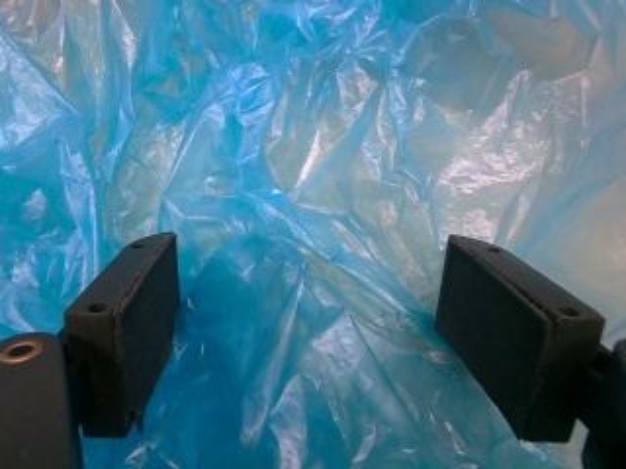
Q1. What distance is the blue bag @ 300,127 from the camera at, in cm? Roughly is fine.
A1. Roughly 14 cm

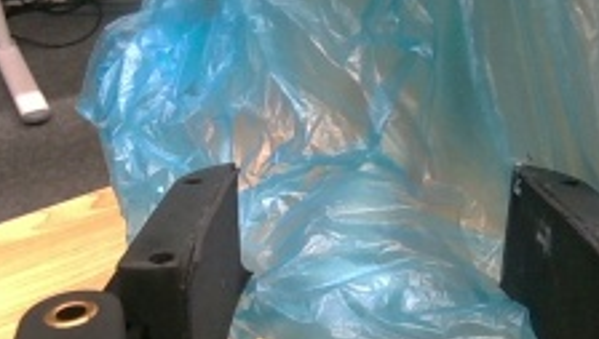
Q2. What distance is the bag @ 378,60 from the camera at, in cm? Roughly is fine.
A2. Roughly 11 cm

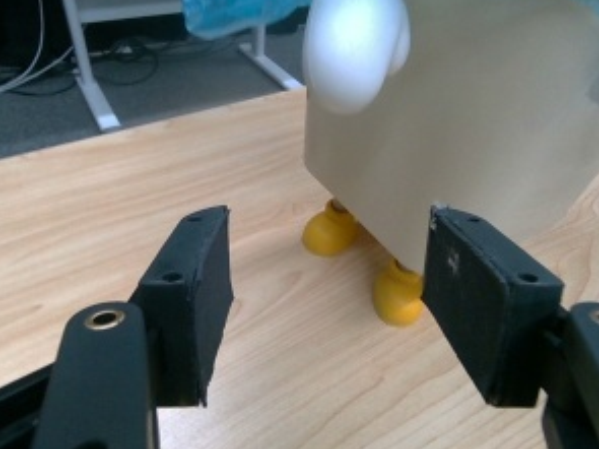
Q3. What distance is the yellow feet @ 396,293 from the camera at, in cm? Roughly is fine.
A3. Roughly 30 cm

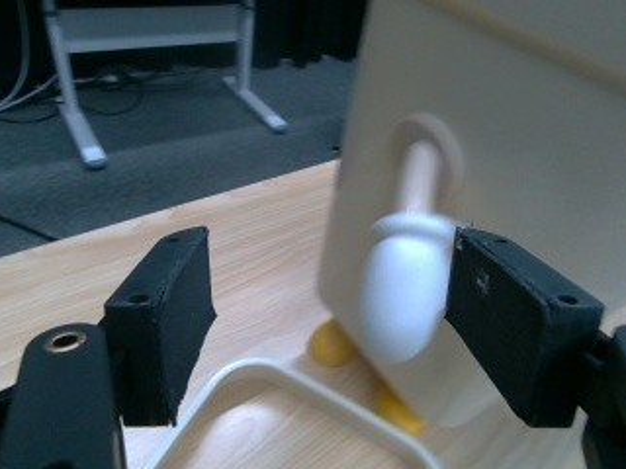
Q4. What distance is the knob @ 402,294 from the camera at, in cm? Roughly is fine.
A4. Roughly 14 cm

